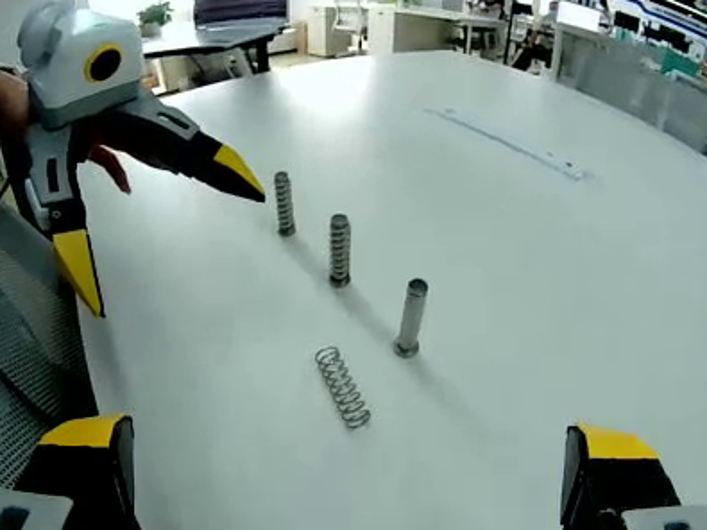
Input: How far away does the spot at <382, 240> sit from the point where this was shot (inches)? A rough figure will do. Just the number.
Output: 13
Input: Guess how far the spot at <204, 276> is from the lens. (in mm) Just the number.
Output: 295
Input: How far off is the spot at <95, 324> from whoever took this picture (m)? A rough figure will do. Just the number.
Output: 0.25
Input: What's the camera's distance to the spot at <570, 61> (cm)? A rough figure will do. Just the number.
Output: 134
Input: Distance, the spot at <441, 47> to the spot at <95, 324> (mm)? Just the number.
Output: 3974
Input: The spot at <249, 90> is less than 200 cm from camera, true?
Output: Yes
